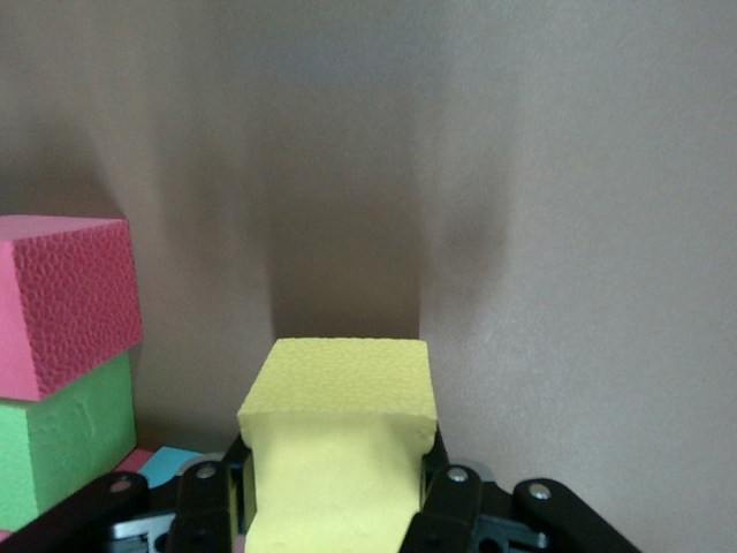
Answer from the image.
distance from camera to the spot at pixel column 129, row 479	4 inches
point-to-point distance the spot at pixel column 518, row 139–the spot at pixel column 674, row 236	3 inches
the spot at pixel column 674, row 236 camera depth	7 inches
